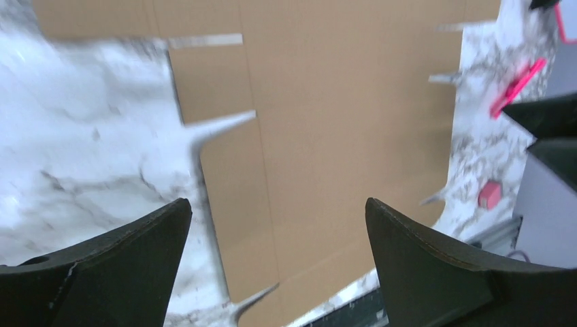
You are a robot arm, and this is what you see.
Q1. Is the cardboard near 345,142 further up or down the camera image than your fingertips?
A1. up

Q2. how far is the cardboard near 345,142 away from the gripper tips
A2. roughly 18.6 centimeters

